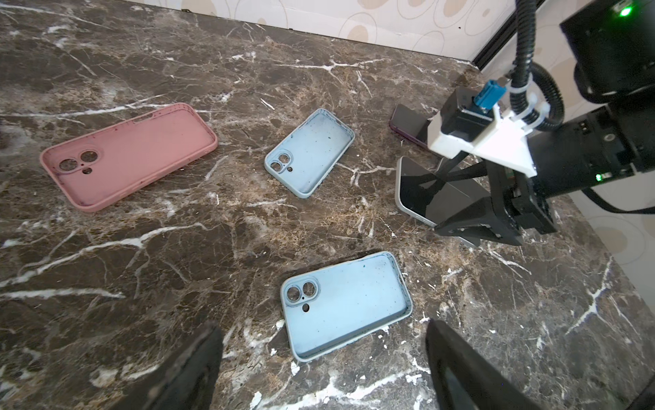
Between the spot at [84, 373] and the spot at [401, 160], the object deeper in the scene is the spot at [401, 160].
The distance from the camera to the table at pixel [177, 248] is 23.1cm.
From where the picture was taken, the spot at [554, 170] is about 19.7cm away.
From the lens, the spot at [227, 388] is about 19.8cm away.
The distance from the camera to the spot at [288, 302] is 24.1cm.
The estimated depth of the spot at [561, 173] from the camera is 19.5cm.
